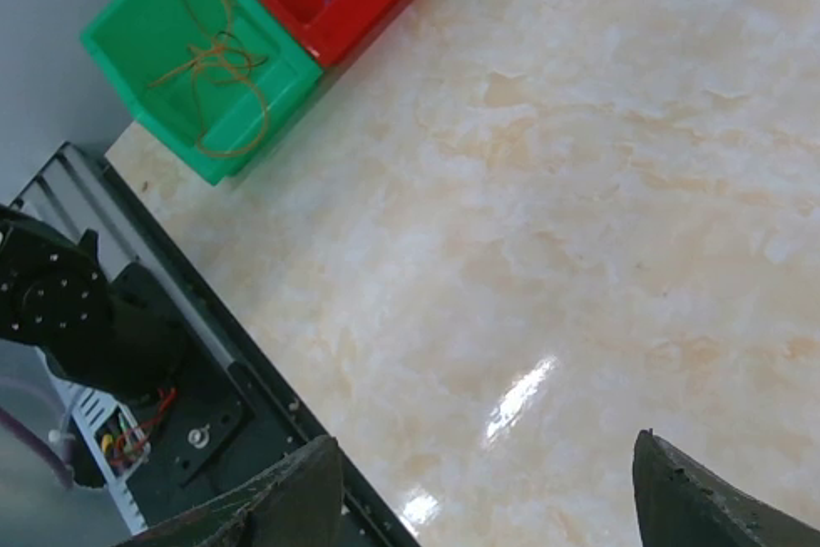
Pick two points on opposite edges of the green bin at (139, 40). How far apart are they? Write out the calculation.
Real span ≈ 11.8 cm
Edge pixels: (141, 122), (256, 3)
Apparent span = √((256 − 141)² + (122 − 3)²) = 165 px
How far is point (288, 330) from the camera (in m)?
0.449
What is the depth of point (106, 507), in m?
0.453
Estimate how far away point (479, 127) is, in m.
0.442
